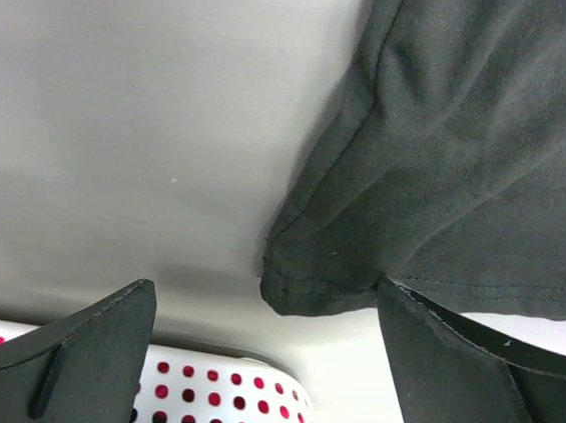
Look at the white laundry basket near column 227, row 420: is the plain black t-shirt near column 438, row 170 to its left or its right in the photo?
Right
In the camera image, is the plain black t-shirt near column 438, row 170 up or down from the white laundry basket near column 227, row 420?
Up
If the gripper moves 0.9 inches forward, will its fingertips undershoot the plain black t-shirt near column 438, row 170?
No
